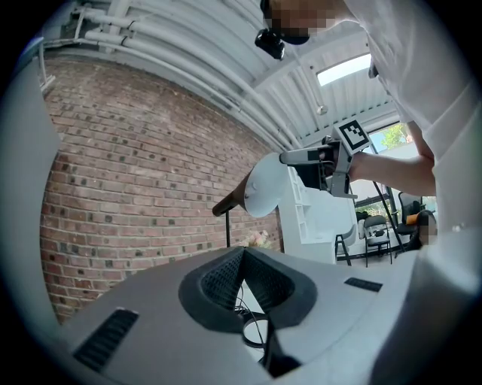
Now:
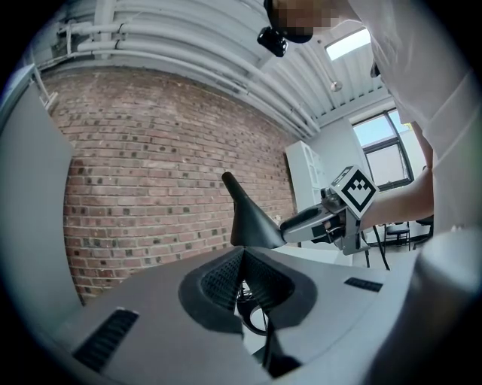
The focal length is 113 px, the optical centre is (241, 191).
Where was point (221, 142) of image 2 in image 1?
[211, 156]
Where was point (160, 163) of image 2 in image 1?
[148, 171]
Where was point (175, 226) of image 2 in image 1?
[159, 239]
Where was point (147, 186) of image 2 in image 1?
[133, 193]
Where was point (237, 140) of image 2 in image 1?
[226, 155]
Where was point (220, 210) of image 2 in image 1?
[206, 224]
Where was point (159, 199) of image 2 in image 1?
[144, 209]
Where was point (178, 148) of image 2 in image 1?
[167, 157]
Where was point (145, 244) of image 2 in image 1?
[127, 256]
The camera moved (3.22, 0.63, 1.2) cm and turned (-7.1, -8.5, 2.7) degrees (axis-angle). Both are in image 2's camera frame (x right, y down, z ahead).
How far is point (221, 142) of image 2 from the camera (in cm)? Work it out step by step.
Match in image 1: (211, 156)
Lens distortion: small
Corrected for the turn = (211, 156) rotated by (7.1, 8.5, -2.7) degrees = (225, 142)
Parallax in x = 225 − 221 = 4 px, too small to triangulate
Depth ≈ 97.5 cm
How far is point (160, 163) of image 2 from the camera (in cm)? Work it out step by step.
Match in image 1: (148, 171)
Lens distortion: too large to triangulate
Depth ≈ 64.2 cm
